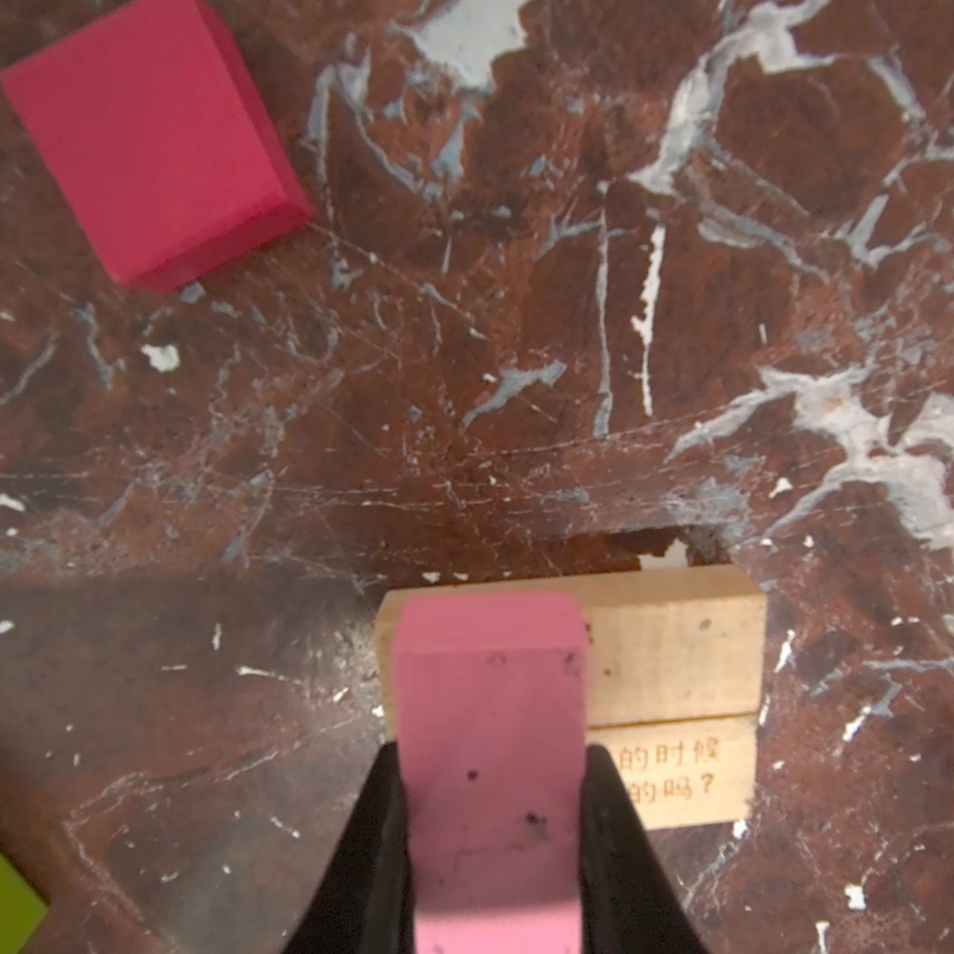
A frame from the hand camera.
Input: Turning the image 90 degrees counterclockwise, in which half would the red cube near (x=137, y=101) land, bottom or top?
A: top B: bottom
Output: B: bottom
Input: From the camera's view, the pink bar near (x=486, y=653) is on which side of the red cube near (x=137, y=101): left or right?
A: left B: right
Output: B: right
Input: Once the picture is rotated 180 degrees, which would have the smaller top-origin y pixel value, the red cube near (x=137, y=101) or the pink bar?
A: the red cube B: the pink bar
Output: B: the pink bar
